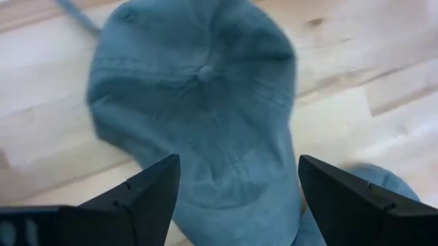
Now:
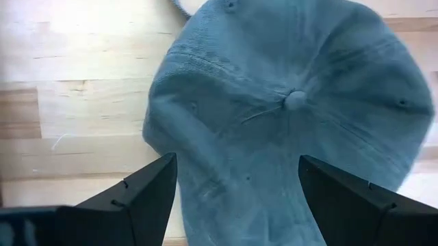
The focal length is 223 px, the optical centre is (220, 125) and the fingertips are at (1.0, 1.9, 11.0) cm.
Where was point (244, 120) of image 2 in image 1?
[175, 99]
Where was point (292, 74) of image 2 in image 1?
[196, 55]
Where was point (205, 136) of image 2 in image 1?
[144, 121]
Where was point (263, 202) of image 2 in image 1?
[204, 156]
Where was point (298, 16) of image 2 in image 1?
[184, 12]
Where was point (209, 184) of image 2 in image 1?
[157, 156]
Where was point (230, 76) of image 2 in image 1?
[145, 71]
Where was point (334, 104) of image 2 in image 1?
[236, 67]
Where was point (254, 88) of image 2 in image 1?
[169, 74]
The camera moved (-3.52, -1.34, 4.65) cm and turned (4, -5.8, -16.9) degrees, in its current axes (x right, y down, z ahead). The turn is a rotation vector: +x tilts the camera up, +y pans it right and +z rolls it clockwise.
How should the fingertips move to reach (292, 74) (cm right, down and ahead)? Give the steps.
In image 1: (196, 55)
Lens distortion: small
With the camera's turn undone = (196, 55) rotated by (-4, 5.8, 16.9) degrees = (237, 71)
Shift in x = 237 - 292 = -55 px
Pixels from centre = 237 - 220 = 17 px
Depth = (focal length * move right - pixels from centre * move ahead) / shift = (223 * (-3.52) - 17 * 4.65) / (-55) = (-784.96 - 79.05) / (-55) = -864.01 / (-55) = 15.7 cm
Right of the camera = (x - centre x) * depth / focal length = (292 - 220) * 15.7 / 223 = 5.1 cm
Down from the camera = (y - centre y) * depth / focal length = (74 - 125) * 15.7 / 223 = -3.6 cm
Offset = (right, down, depth) - fingertips = (5.1, -3.6, 15.7) - (1.0, 1.9, 11.0) = (4.1, -5.5, 4.7) cm
Between the fingers? no
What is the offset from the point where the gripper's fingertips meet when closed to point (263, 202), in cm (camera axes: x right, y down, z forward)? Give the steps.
In image 1: (204, 156)
Lens distortion: small
With the camera's turn undone = (204, 156) rotated by (-4, 5.8, 16.9) degrees = (216, 169)
Shift in x = 216 - 263 = -47 px
Pixels from centre = 216 - 220 = -4 px
Depth = (focal length * move right - pixels from centre * move ahead) / shift = (223 * (-3.52) - (-4) * 4.65) / (-47) = (-784.96 - (-18.6)) / (-47) = -766.36 / (-47) = 16.3 cm
Right of the camera = (x - centre x) * depth / focal length = (263 - 220) * 16.3 / 223 = 3.1 cm
Down from the camera = (y - centre y) * depth / focal length = (202 - 125) * 16.3 / 223 = 5.6 cm
Offset = (right, down, depth) - fingertips = (3.1, 5.6, 16.3) - (1.0, 1.9, 11.0) = (2.1, 3.7, 5.3) cm
Between the fingers? no
